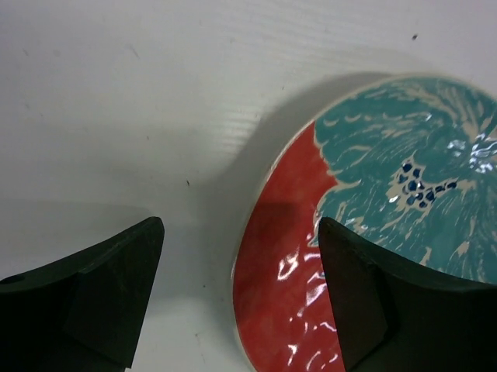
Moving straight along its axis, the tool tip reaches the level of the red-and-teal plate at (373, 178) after 3.9 cm.
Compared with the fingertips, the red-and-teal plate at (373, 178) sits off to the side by 8.0 cm to the right.
